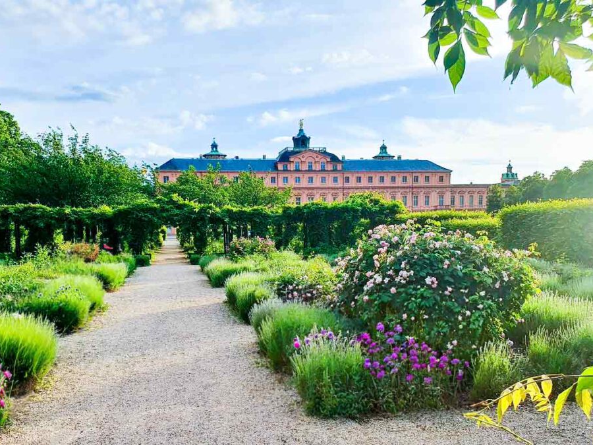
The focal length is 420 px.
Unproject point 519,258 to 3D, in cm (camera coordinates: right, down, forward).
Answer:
(283, 45, 526)

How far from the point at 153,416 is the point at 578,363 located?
13.3 ft

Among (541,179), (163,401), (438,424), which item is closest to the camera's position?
(438,424)

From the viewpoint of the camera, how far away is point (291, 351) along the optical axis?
4.68 m

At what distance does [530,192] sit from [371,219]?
31976mm

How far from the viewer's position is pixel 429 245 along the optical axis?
4974 mm

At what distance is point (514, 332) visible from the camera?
521cm

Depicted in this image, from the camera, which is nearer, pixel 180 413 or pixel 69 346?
pixel 180 413

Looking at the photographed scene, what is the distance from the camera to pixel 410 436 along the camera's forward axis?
3234 millimetres

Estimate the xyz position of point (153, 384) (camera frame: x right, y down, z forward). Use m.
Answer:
(-1.55, 1.76, 4.57)

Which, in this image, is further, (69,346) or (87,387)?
(69,346)

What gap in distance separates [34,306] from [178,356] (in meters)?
2.83

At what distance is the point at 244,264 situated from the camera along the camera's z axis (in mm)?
12659

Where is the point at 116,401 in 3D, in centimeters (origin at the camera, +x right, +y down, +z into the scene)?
(-177, 176, 411)

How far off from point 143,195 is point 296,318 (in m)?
31.2

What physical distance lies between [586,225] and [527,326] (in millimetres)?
8583

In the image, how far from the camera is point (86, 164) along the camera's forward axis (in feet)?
91.0

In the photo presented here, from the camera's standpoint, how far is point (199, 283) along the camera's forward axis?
12565 mm

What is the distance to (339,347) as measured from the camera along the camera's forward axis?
168 inches

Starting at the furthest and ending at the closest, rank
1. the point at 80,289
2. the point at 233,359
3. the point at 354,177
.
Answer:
the point at 354,177 > the point at 80,289 > the point at 233,359

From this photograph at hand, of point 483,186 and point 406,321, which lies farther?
point 483,186

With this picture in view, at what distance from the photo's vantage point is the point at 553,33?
1.17 metres

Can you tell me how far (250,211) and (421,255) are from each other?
18186 millimetres
